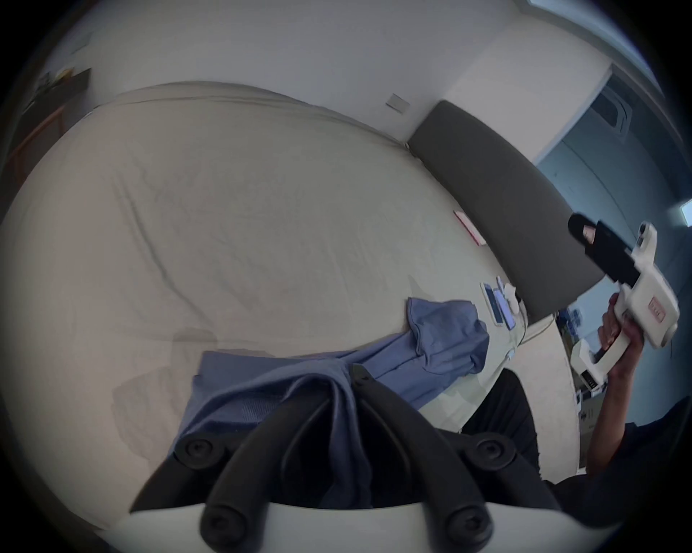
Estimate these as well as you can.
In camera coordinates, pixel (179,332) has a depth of 16.8 cm.
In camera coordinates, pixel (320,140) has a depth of 60.0 cm.
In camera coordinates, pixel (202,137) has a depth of 34.0 cm.
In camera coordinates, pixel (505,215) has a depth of 82.4 cm.
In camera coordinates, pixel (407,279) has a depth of 40.3 cm.
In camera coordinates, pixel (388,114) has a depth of 110.5 cm.
